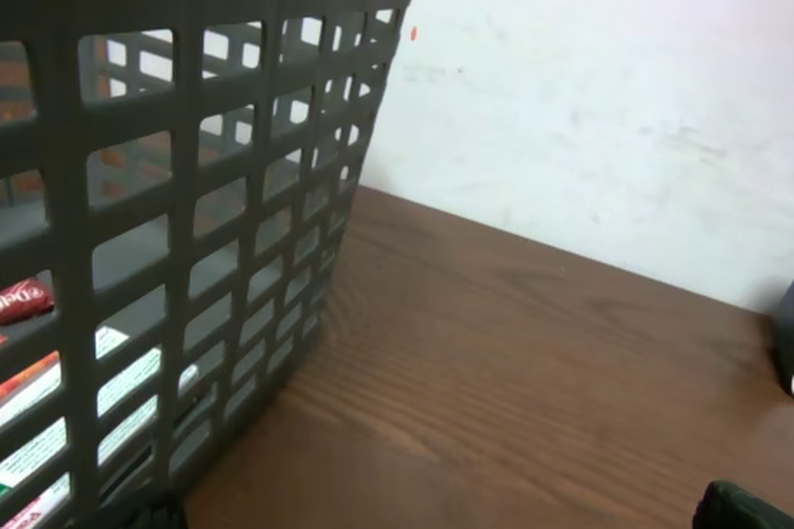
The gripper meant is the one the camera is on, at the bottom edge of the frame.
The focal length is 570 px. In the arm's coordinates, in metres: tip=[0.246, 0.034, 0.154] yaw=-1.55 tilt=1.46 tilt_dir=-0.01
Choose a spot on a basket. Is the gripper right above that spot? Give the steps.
Basket: pixel (42, 148)
Spot straight below the gripper: below the picture
Offset right in the picture ≈ -0.084 m
Offset up in the picture ≈ 0.046 m
Picture right, in the arm's axes = (cos(yaw), sin(yaw)) = (cos(-1.55), sin(-1.55)) = (0.021, -1.000)
Picture up, in the arm's axes = (-sin(yaw), cos(yaw)) = (1.000, 0.021)
Move = offset right × picture right + offset up × picture up = -0.084 × (0.021, -1.000) + 0.046 × (1.000, 0.021) = (0.044, 0.085) m
New position = tip + move = (0.246, 0.034) + (0.044, 0.085) = (0.290, 0.119) m
Length of the move = √(0.044² + 0.085²) = 0.096 m
Lined up (within 0.02 m)? 0.096 ≥ 0.02, so no
